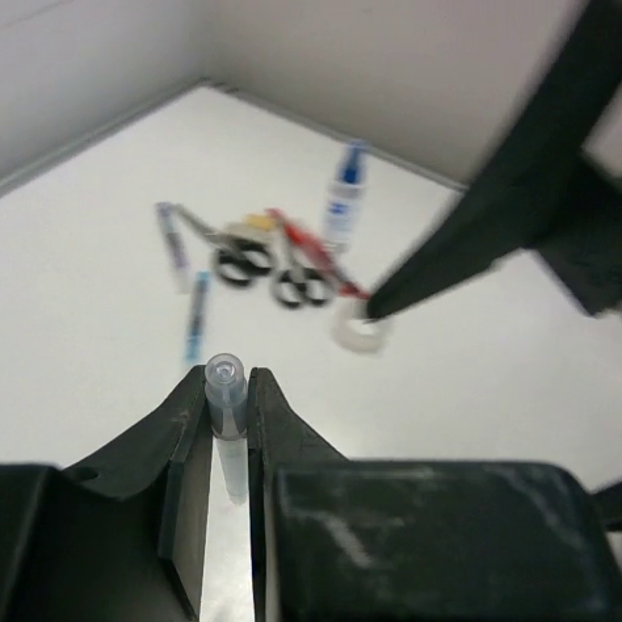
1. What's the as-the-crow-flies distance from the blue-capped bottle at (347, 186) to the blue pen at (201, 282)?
~175 mm
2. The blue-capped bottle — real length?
~124 mm
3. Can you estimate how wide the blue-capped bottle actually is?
~33 mm
